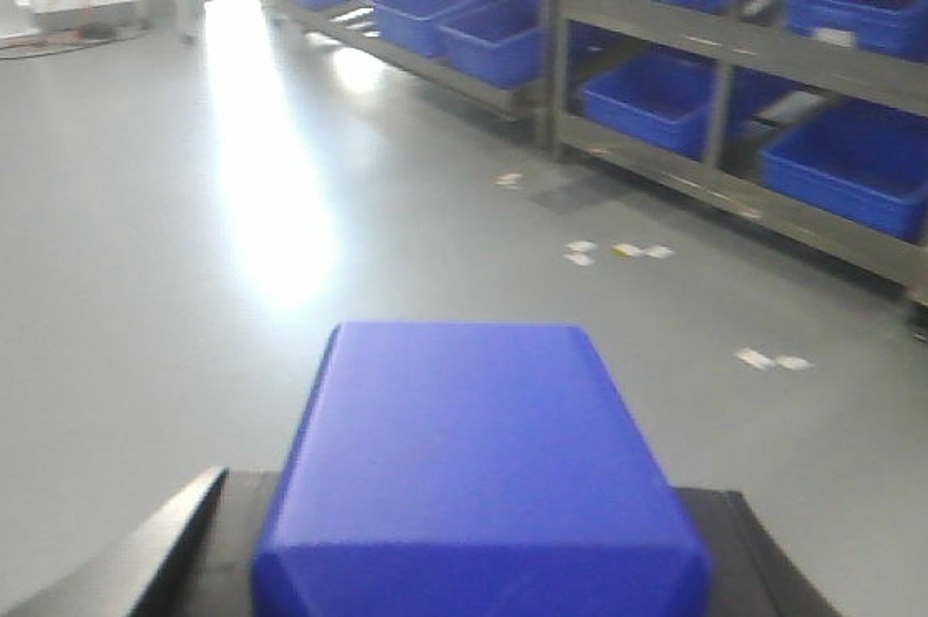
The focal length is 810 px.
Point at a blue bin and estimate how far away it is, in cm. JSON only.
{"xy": [910, 29], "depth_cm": 176.0}
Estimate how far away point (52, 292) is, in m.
2.13
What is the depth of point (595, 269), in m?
2.19
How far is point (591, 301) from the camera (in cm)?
205.2
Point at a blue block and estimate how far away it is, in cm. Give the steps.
Pixel: (482, 564)
Edge pixels: (254, 559), (706, 559)
Span in pixels = 706 - 254 = 452 px
Actual span ≈ 4.4 cm
Depth = focal length × actual span / span in pixels = 810 × 4.4 / 452 = 7.9 cm
